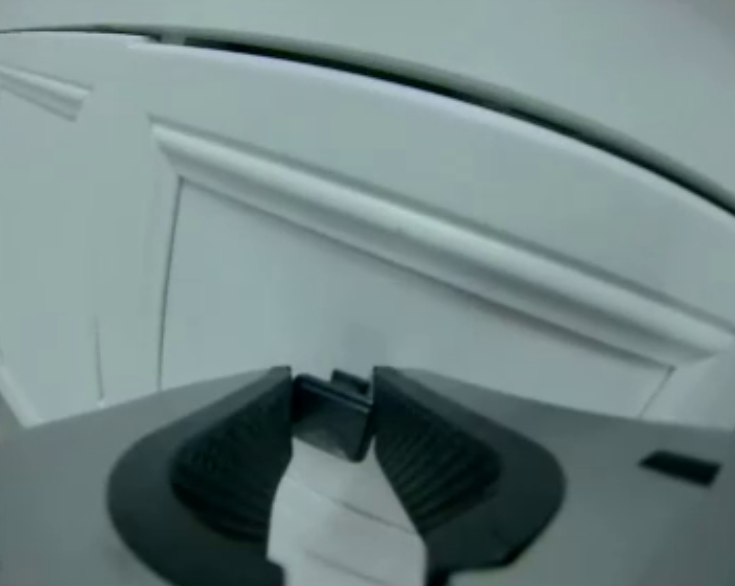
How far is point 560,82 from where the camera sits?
0.07 meters

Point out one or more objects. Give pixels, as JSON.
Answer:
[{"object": "raised rail", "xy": [465, 241]}, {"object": "drawer", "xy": [277, 279]}]

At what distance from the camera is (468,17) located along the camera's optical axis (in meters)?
0.07

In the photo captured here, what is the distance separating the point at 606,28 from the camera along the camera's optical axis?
0.06 metres

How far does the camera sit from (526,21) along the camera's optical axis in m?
0.07

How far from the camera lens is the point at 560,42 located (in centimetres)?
6.5

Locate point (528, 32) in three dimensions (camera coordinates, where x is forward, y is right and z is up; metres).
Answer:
(0.066, 0.049, 0.072)

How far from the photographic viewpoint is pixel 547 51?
2.65 inches

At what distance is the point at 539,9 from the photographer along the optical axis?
63 millimetres

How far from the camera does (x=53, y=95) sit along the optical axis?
0.11m
